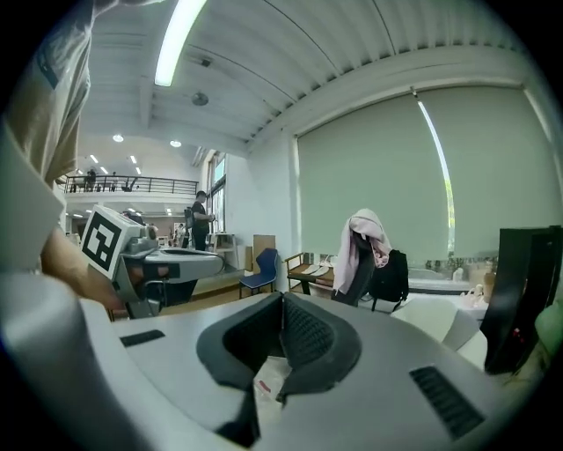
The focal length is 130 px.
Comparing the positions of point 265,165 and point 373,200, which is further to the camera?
point 265,165

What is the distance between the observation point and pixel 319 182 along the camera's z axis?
68.07 inches

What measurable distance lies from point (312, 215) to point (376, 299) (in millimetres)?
1269

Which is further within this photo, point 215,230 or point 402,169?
point 215,230

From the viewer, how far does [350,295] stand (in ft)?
1.71

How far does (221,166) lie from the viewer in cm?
489.3

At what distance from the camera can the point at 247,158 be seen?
271.4cm

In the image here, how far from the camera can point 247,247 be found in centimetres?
268.8

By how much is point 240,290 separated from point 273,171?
193.0cm

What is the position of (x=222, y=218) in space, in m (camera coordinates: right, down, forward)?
(-2.217, -0.285, 4.625)

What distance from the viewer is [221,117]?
177.0 centimetres

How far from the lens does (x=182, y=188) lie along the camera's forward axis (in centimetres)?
620.8

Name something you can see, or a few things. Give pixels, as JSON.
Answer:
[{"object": "small white tag", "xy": [266, 386]}]

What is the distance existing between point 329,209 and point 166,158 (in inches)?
327.89

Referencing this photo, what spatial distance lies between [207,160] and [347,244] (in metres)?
7.96

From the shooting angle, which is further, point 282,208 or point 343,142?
point 282,208

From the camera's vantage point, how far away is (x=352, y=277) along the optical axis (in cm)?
56.4

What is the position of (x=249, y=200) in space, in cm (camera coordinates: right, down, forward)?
(-68.0, -51.9, 265.1)
